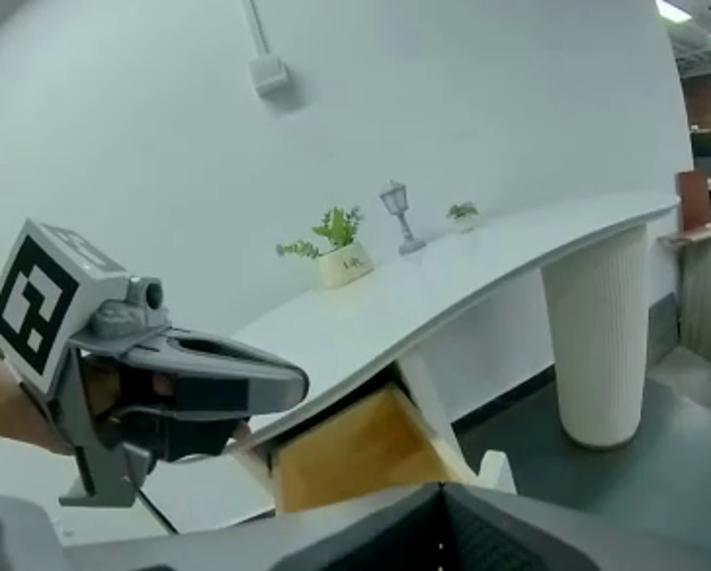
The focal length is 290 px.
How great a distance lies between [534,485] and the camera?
676 millimetres

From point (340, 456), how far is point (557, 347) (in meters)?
0.691

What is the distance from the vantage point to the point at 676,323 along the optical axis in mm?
1076

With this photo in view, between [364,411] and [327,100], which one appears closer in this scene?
[364,411]

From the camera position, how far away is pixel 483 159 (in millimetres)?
861

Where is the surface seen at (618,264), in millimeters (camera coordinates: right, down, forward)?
(566, -70, 488)

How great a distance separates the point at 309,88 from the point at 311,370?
792 millimetres

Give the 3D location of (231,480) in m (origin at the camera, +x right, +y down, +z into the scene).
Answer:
(-0.488, 0.667, 0.940)

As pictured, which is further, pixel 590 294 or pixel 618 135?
pixel 618 135

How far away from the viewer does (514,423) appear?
0.950 meters

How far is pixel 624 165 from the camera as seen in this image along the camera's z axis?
0.907 m

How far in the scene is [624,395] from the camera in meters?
0.567

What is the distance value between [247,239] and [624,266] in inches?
37.38

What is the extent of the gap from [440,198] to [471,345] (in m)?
0.516

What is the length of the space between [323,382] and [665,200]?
29.75 inches

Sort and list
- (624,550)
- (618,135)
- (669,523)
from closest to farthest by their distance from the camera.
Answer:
1. (624,550)
2. (669,523)
3. (618,135)

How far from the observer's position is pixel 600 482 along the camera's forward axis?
0.554 metres

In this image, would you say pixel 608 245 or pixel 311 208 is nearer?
pixel 608 245

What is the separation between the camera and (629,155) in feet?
2.964

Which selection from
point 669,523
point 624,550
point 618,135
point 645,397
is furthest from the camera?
point 618,135

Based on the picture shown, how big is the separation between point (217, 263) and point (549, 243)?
0.807 meters

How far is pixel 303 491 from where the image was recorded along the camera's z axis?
16.04 inches

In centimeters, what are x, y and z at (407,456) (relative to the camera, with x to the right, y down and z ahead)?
(7.3, 27.7, 42.5)
